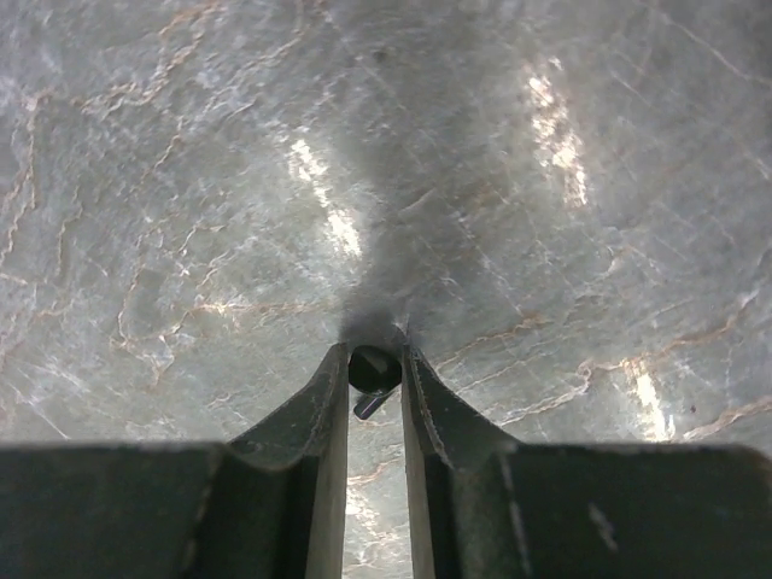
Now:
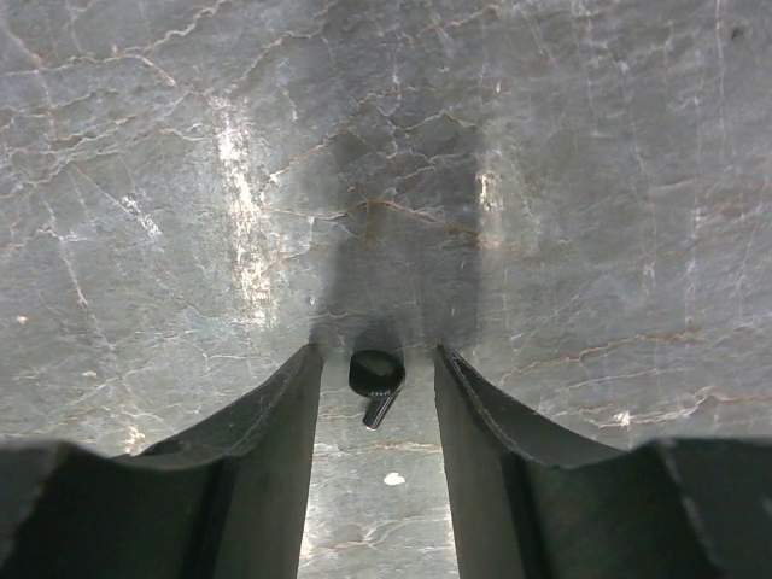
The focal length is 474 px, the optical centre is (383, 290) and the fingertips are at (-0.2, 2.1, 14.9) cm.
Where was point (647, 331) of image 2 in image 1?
[485, 331]
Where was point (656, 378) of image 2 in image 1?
[526, 368]
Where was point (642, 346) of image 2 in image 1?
[490, 346]
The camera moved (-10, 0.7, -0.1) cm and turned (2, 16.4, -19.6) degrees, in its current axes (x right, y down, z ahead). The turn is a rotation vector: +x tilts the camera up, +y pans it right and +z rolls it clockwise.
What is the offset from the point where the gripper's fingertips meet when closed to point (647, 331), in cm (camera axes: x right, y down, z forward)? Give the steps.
In image 1: (485, 331)
Lens distortion: small
Without the rotation = (485, 331) rotated by (-2, -16.4, 19.6) degrees = (328, 355)
Disparity in x = 328 - 647 = -319 px
Pixels from centre = 328 - 383 = -55 px
Depth = (focal length * move right - pixels from centre * move ahead) / disparity = (474 * (-10) - (-55) * (-0.1)) / (-319) = (-4740 - 5.5) / (-319) = -4745.5 / (-319) = 14.9 cm
Right of the camera = (x - centre x) * depth / focal length = (647 - 383) * 14.9 / 474 = 8.3 cm
Down from the camera = (y - centre y) * depth / focal length = (331 - 290) * 14.9 / 474 = 1.3 cm
Offset = (right, down, depth) - fingertips = (8.3, 1.3, 14.9) - (-0.2, 2.1, 14.9) = (8.5, -0.8, 0.0) cm
Would the fingertips close on that exact spot? no
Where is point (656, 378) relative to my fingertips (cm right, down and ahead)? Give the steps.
In image 1: (526, 368)
Lens distortion: small
Without the rotation = (526, 368) rotated by (-2, -16.4, 19.6) degrees = (353, 402)
Disparity in x = 353 - 656 = -303 px
Pixels from centre = 353 - 383 = -30 px
Depth = (focal length * move right - pixels from centre * move ahead) / disparity = (474 * (-10) - (-30) * (-0.1)) / (-303) = (-4740 - 3) / (-303) = -4743 / (-303) = 15.7 cm
Right of the camera = (x - centre x) * depth / focal length = (656 - 383) * 15.7 / 474 = 9.0 cm
Down from the camera = (y - centre y) * depth / focal length = (378 - 290) * 15.7 / 474 = 2.9 cm
Offset = (right, down, depth) - fingertips = (9.0, 2.9, 15.7) - (-0.2, 2.1, 14.9) = (9.2, 0.8, 0.8) cm
Would the fingertips close on that exact spot? no
